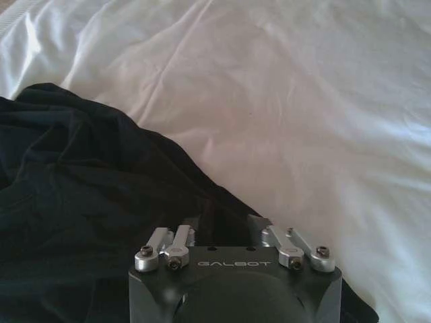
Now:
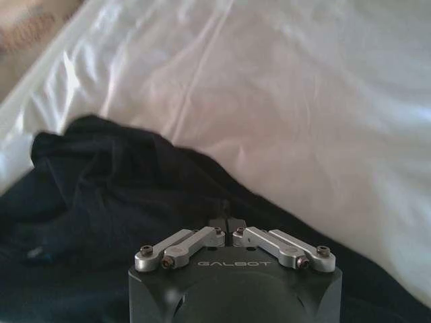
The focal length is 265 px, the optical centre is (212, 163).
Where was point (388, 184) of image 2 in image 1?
[348, 190]
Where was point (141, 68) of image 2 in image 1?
[113, 44]
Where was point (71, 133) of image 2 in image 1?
[24, 100]
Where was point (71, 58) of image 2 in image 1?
[33, 20]
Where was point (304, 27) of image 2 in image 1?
[285, 29]
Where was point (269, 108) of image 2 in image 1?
[243, 102]
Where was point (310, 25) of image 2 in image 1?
[291, 27]
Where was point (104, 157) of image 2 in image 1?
[59, 130]
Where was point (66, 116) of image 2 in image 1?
[20, 81]
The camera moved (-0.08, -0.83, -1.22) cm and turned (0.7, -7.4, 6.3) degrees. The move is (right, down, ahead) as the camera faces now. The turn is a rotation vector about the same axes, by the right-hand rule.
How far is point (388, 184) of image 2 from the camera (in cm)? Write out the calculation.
In image 1: (348, 190)
Lens distortion: small
Corrected for the turn = (348, 190) rotated by (-0.7, 7.4, -6.3) degrees = (397, 177)
Parallax in x = 397 - 388 = 9 px, too small to triangulate
Depth by eye ≈ 26.9 cm
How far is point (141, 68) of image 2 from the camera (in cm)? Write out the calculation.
In image 1: (113, 44)
Lens distortion: small
Corrected for the turn = (113, 44) rotated by (-0.7, 7.4, -6.3) degrees = (139, 62)
Parallax in y = 62 - 68 = -6 px, too small to triangulate
Depth by eye ≈ 45.8 cm
